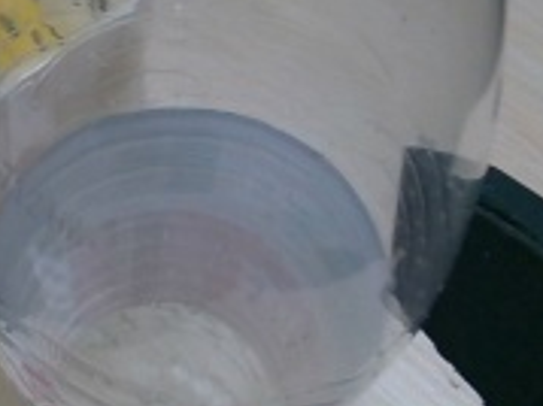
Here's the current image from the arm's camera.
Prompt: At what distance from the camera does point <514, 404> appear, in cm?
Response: That's 8.7 centimeters.

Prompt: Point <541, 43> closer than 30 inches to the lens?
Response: yes

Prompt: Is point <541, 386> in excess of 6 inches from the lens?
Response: no

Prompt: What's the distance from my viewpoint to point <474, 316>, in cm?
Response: 9.3 centimeters from the camera.

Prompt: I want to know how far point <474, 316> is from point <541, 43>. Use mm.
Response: Around 378 millimeters.

